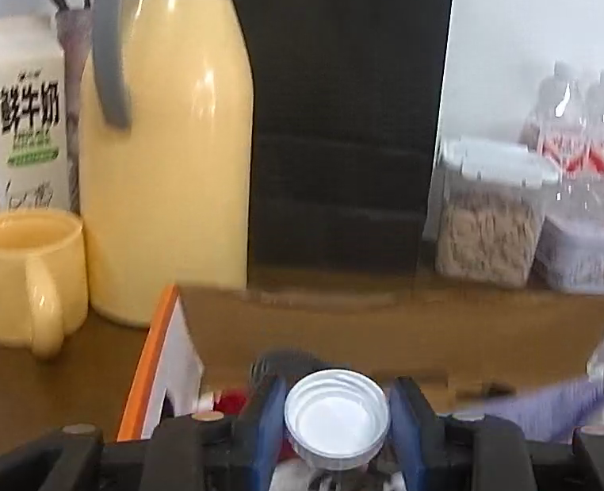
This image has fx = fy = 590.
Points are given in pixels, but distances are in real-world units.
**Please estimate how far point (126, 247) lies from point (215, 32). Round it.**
17 cm

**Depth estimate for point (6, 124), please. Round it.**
47 cm

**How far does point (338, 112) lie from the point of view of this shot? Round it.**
54 cm

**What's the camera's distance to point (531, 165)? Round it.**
55 cm

